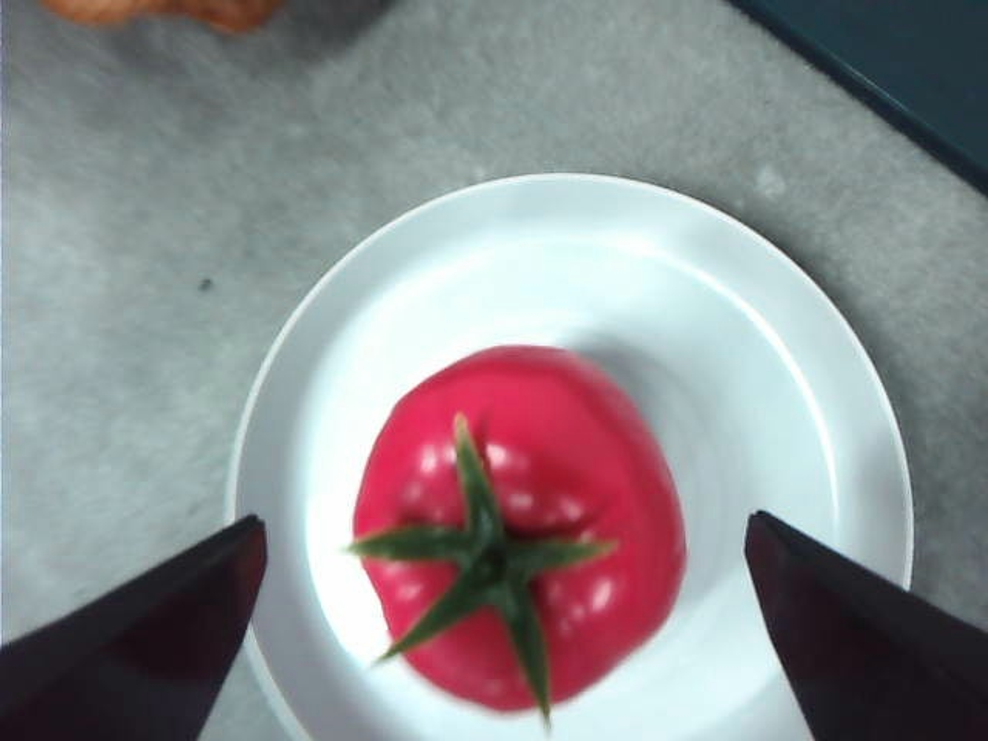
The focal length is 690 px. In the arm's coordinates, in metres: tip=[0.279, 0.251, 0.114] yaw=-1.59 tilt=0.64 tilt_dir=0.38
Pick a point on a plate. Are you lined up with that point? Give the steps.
Plate: at (755, 355)
Where the gripper would land if lowered vertically: (533, 533)
Offset right in the image ≈ 0.048 m
Offset up in the image ≈ 0.048 m
Image right, in the arm's axes = (cos(yaw), sin(yaw)) = (cos(-1.59), sin(-1.59)) = (-0.019, -1.000)
Image up, in the arm's axes = (-sin(yaw), cos(yaw)) = (1.000, -0.019)
Move = offset right × image right + offset up × image up = 0.048 × (-0.019, -1.000) + 0.048 × (1.000, -0.019) = (0.047, -0.049) m
Target = tip + move = (0.279, 0.251) + (0.047, -0.049) = (0.326, 0.202) m
Length of the move = √(0.047² + (-0.049)²) = 0.068 m
Lined up (within 0.02 m)? 0.068 ≥ 0.02, so no
